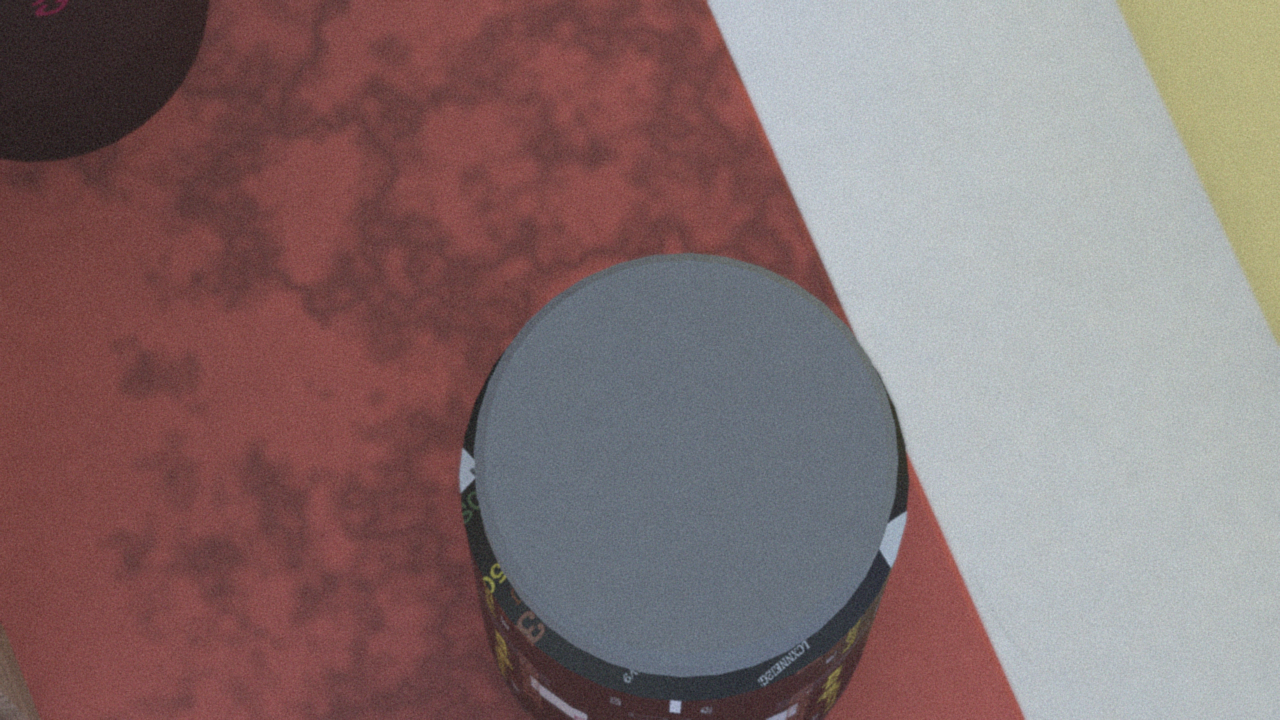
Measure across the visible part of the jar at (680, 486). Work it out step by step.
Physical span: about 8.3 cm
Edge pixels: (460, 486), (908, 486)
Span in pixels = 908 - 460 = 448 px
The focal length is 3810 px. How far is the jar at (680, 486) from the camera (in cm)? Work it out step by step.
Depth = focal length * physical span / span in pixels = 3810 * 8.3 / 448 = 70.6 cm
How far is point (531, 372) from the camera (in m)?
0.69
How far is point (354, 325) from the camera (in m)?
0.83
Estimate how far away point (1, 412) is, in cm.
82.7
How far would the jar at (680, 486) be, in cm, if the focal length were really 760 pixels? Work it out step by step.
Depth = focal length * physical span / span in pixels = 760 * 8.3 / 448 = 14.1 cm
